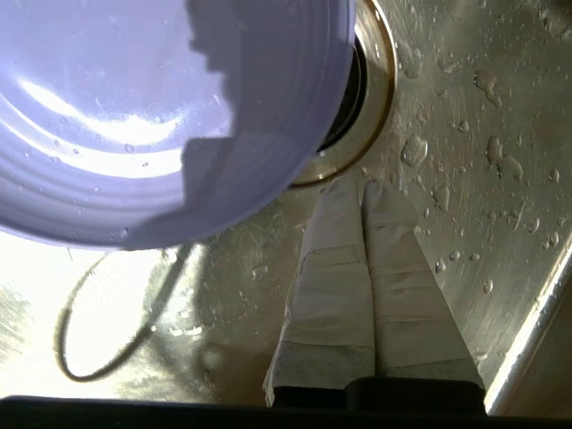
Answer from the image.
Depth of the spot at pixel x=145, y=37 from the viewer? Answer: Approximately 191 millimeters.
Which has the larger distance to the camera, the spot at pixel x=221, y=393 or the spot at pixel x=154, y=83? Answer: The spot at pixel x=221, y=393 is the farther one.
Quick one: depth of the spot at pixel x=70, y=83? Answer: Looks like 194 millimeters.
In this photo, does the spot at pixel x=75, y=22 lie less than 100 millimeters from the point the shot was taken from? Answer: No
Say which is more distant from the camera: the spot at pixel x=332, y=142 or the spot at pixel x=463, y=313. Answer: The spot at pixel x=463, y=313 lies farther out.
